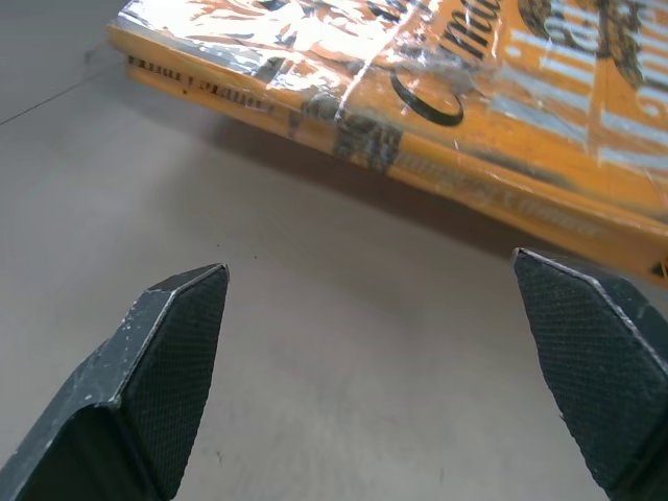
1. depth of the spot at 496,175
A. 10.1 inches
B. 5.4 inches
B
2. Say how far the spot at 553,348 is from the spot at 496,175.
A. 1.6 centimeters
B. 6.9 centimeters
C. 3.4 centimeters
B
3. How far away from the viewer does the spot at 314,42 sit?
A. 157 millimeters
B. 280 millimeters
A
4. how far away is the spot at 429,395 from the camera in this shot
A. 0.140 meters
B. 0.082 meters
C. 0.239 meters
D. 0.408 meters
A
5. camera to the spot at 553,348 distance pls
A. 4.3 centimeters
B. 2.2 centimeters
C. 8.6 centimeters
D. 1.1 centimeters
C
